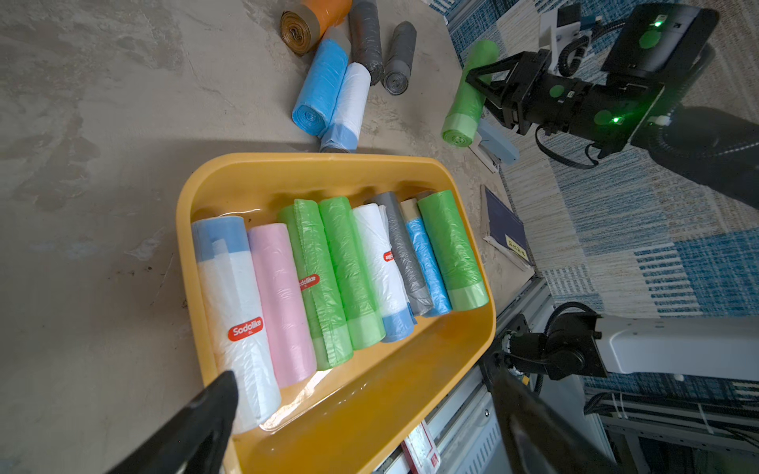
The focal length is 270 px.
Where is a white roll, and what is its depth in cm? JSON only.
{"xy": [344, 130], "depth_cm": 32.0}
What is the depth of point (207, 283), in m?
0.194
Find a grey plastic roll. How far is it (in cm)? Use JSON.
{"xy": [404, 255], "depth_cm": 32.6}
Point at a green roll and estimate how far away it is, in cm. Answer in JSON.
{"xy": [444, 222], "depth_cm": 34.3}
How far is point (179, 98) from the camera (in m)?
0.256
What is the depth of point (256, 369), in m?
0.197
